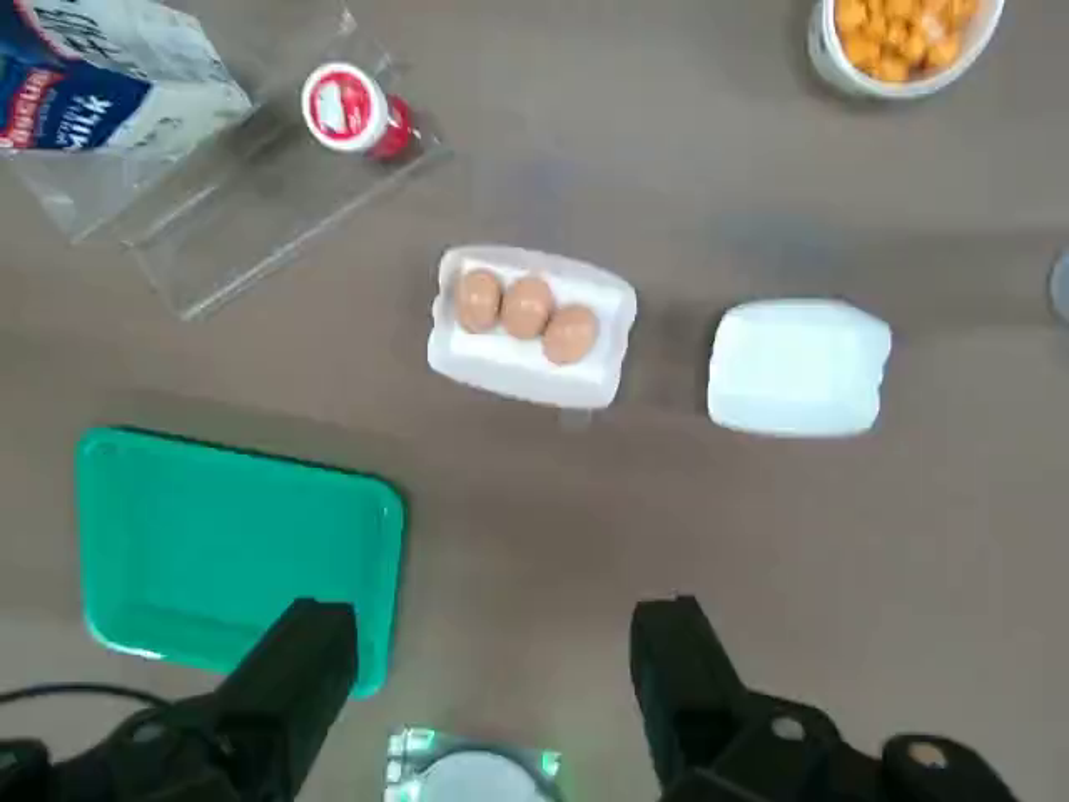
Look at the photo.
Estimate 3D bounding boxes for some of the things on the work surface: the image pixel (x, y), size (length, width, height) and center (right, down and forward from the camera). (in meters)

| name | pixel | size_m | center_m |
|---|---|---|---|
| white snack bowl | [794, 368] | [0.144, 0.118, 0.040] | [0.227, -0.030, 0.566] |
| white egg tray | [496, 363] | [0.176, 0.129, 0.026] | [-0.005, -0.067, 0.582] |

